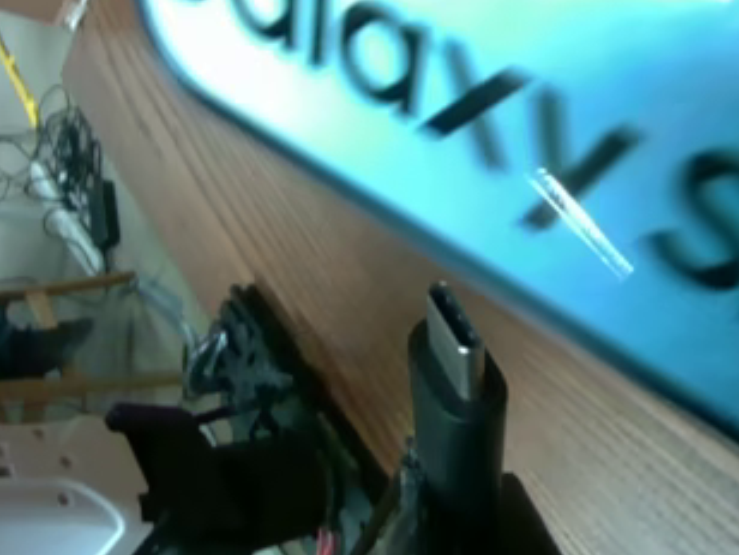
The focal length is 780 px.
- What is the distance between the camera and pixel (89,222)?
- ~231.7 cm
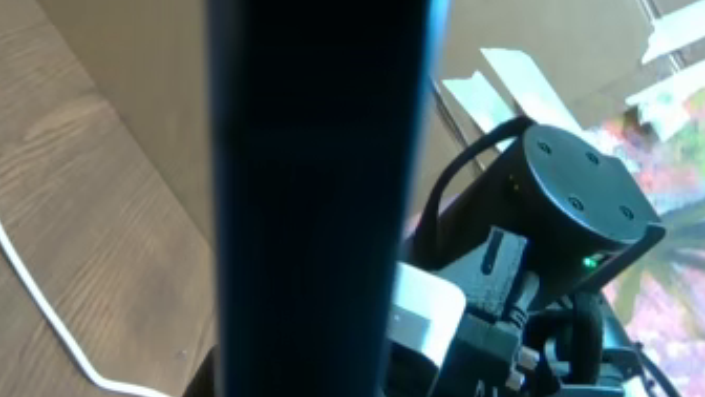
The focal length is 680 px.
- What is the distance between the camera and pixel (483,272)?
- ~22.9 cm
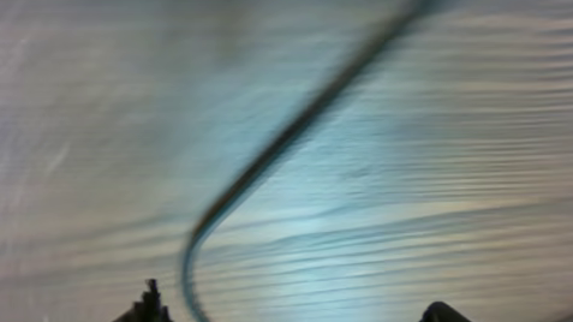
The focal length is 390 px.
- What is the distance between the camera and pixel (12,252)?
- ~18.0 cm
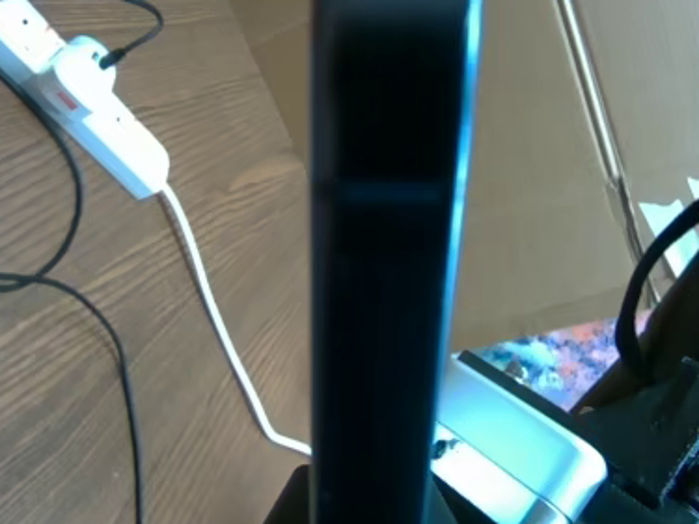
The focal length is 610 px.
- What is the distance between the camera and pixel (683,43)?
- ~81.0 cm
